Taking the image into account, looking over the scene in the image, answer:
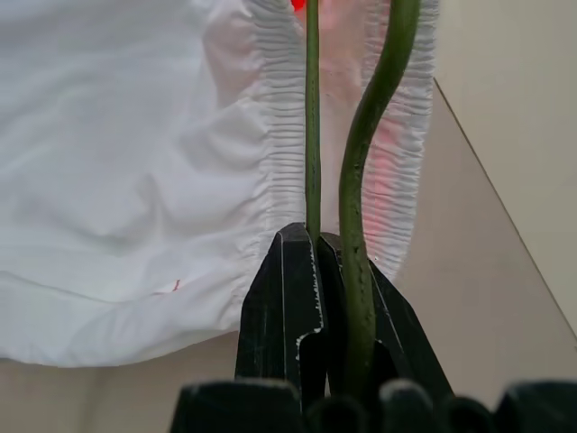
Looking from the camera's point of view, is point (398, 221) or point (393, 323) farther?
point (398, 221)

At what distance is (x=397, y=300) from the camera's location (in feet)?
0.212

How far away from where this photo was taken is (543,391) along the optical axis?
0.049 m

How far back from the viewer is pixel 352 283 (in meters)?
0.063

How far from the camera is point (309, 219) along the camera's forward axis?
3.44 inches

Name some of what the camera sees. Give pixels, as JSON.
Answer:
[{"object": "wire hanger", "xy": [312, 135]}]

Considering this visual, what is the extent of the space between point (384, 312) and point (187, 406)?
35 millimetres

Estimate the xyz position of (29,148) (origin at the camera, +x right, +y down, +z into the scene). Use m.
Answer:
(-0.147, -0.036, 0.205)

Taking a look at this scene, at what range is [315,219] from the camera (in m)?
0.087

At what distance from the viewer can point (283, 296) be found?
63 mm

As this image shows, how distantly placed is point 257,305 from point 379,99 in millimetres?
41

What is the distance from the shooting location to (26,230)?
193mm

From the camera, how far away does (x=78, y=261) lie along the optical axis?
0.194 meters

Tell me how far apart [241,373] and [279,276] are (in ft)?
0.061

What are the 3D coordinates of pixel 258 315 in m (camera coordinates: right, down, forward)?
(-0.004, 0.018, 0.062)

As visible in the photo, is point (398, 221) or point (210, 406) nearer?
point (210, 406)

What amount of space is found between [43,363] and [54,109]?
144 mm
